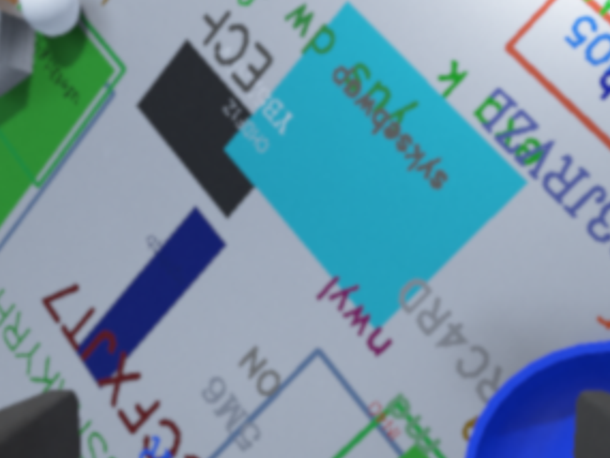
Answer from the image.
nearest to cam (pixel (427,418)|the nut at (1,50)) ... pixel (427,418)
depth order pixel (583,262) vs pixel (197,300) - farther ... pixel (197,300)
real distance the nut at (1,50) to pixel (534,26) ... 22.9 centimetres
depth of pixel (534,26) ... 27.0 centimetres
